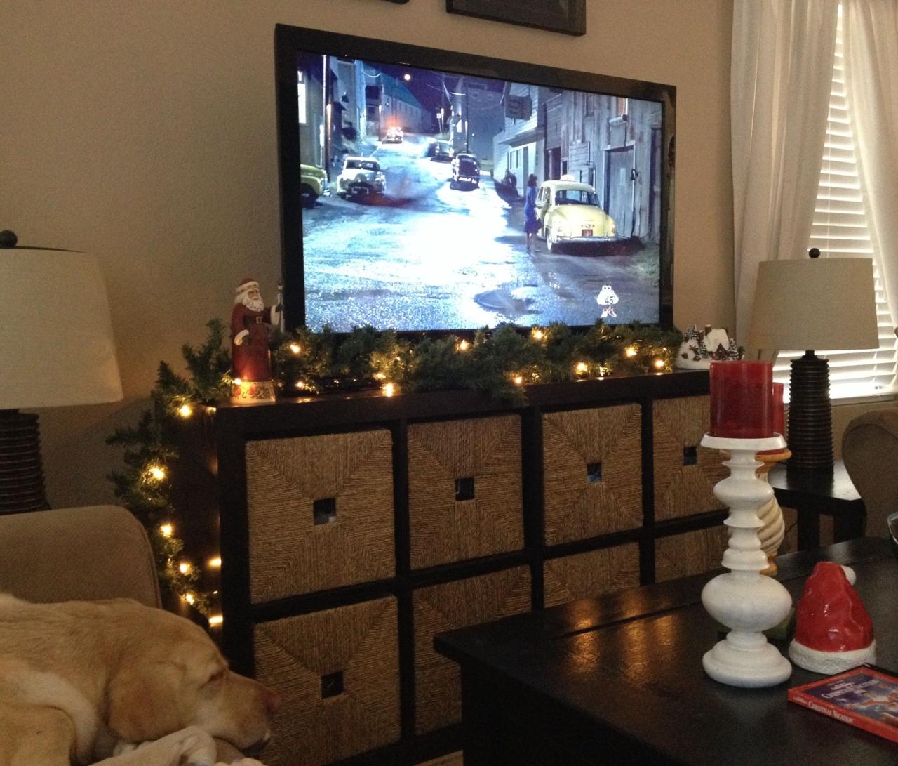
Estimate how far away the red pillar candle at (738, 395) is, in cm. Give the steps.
Edge pixels: (741, 360), (741, 438)
Real size ~ 9.9 cm
Size in pixels = 438 - 360 = 78 px
Focal length ~ 830 px
Distance from the camera = focal length * real size / size in pixels = 830 * 9.9 / 78 = 105.3 cm
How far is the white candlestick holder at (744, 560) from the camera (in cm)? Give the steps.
Edge pixels: (744, 437), (744, 687)
Real size ~ 32.9 cm
Size in pixels = 687 - 437 = 250 px
Distance from the camera = focal length * real size / size in pixels = 830 * 32.9 / 250 = 109.2 cm
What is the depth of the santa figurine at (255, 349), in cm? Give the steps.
Edge pixels: (253, 280), (252, 404)
Real size ~ 27.5 cm
Size in pixels = sqrt((253 - 252)**2 + (404 - 280)**2) = 124 px
Distance from the camera = focal length * real size / size in pixels = 830 * 27.5 / 124 = 184.1 cm
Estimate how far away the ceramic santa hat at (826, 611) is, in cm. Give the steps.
Edge pixels: (830, 561), (830, 675)
Real size ~ 15.5 cm
Size in pixels = 675 - 561 = 114 px
Distance from the camera = focal length * real size / size in pixels = 830 * 15.5 / 114 = 112.9 cm
